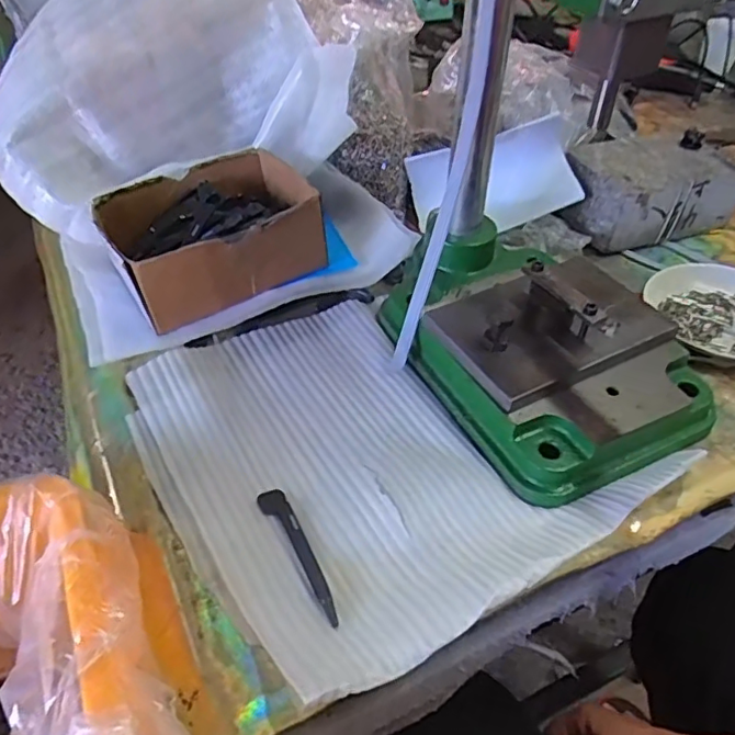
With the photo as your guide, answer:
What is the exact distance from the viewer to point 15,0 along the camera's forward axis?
793 mm

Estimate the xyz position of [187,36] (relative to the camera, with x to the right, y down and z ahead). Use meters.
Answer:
(-0.147, -0.270, 0.513)

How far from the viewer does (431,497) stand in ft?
1.280

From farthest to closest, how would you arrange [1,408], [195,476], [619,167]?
1. [1,408]
2. [619,167]
3. [195,476]

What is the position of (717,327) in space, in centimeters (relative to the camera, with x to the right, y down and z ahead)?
(27.8, -3.2, 49.9)

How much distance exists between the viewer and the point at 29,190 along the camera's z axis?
20.47 inches

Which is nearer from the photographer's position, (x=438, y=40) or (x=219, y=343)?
(x=219, y=343)

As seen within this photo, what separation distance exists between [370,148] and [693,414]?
33.6 centimetres

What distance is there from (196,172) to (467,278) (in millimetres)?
254

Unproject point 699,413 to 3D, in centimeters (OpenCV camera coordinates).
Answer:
(22.0, 3.0, 41.7)

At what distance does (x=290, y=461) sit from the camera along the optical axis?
0.415 metres

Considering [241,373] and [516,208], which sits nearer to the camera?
[241,373]

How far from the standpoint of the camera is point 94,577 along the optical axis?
31.8 cm

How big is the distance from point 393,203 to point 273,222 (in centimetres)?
13.9

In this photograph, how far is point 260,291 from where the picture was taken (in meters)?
0.510

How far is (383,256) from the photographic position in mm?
535

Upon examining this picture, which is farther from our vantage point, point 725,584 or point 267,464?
point 725,584

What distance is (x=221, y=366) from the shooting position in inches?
18.32

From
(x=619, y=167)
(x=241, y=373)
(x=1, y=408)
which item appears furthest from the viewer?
(x=1, y=408)

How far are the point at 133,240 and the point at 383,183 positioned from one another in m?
0.219

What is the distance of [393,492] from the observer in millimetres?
390

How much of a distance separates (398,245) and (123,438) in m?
0.268

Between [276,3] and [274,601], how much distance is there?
0.474 m
